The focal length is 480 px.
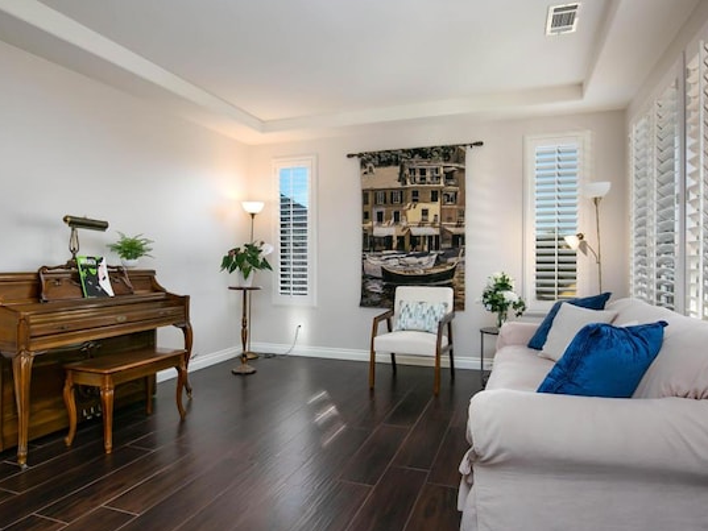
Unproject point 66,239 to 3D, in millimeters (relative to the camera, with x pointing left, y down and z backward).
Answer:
(2218, -204, -3641)

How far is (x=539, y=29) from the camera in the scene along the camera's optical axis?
333 centimetres

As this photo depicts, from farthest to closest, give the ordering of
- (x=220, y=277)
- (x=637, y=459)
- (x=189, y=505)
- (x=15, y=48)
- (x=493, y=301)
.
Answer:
(x=220, y=277) > (x=493, y=301) > (x=15, y=48) > (x=189, y=505) > (x=637, y=459)

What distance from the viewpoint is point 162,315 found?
3.70 m

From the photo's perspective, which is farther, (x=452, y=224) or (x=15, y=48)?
(x=452, y=224)

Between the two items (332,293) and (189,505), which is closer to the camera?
(189,505)

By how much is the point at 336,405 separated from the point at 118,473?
172 centimetres

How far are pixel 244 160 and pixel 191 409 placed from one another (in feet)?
10.7

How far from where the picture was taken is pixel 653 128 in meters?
3.57

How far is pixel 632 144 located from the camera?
430 centimetres

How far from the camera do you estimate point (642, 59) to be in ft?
11.4

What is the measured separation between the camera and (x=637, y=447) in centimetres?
160

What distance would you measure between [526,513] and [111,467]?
227 cm

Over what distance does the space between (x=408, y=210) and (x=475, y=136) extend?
105cm

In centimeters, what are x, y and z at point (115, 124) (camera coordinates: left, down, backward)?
(206, -122, -408)

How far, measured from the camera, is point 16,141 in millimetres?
3266

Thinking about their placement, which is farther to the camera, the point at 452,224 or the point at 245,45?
the point at 452,224

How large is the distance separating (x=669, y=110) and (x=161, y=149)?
166 inches

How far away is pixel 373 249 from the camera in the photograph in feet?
17.9

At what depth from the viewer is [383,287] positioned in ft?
17.7

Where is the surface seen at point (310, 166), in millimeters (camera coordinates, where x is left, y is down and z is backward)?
(528, -1193, -5752)

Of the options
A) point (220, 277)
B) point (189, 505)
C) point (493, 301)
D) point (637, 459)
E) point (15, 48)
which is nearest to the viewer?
point (637, 459)

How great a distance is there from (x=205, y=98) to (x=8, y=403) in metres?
3.00
